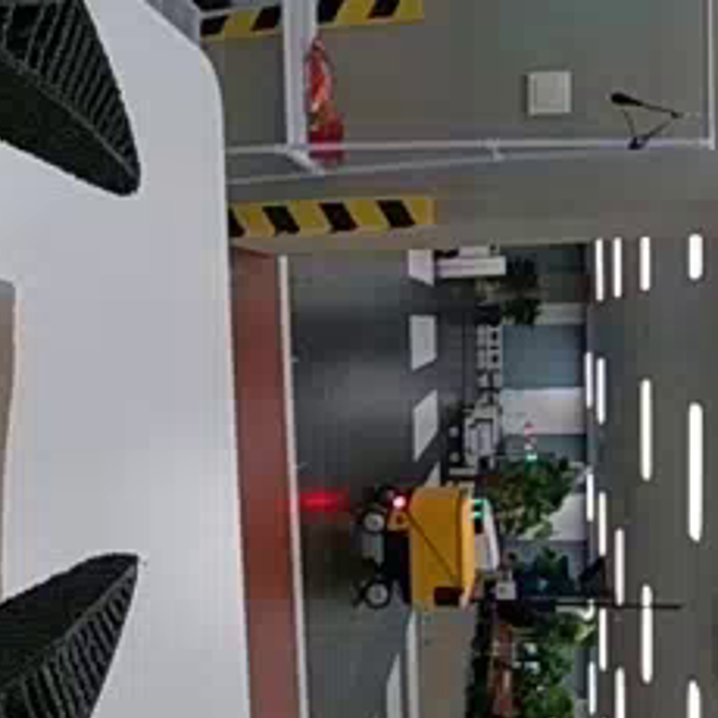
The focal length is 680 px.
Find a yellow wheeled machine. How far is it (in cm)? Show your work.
Location: (441, 547)
Edge pixels: (427, 488), (427, 610)
Size in pixels = 610 − 488 = 122 px
True size ≈ 79.3 cm
Distance from the camera = focal length × true size ÷ size in pixels = 680 × 79.3 ÷ 122 = 442.0 cm
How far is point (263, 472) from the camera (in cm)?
297.6
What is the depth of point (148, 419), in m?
0.462
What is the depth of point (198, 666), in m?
0.524
